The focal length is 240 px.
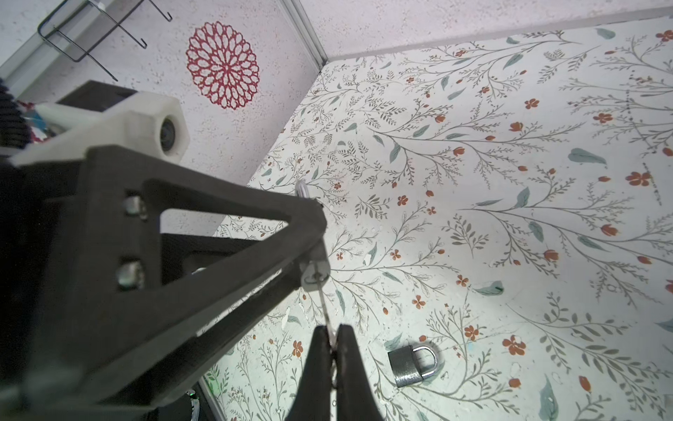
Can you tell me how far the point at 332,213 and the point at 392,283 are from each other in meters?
0.154

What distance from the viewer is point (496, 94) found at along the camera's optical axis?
1.183 feet

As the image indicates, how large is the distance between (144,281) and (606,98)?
461 millimetres

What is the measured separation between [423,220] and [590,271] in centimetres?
16.2

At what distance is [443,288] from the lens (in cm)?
27.7

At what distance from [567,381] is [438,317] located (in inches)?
4.21

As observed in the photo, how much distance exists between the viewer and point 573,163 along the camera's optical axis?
270 mm

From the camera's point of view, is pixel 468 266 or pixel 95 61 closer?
pixel 468 266

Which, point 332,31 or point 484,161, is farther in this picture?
point 332,31

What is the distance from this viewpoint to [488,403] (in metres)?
0.216

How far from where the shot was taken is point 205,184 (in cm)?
8.7

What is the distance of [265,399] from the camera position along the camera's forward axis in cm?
32.0

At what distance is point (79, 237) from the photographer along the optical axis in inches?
2.27

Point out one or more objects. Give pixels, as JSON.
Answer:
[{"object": "thin silver key", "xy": [324, 306]}]

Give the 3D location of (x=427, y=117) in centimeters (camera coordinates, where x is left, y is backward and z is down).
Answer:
(-16.0, -40.5, -14.1)

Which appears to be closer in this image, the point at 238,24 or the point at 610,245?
the point at 610,245

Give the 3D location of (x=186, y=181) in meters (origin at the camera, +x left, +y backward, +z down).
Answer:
(0.053, -0.084, -0.008)

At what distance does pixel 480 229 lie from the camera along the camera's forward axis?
28.5cm
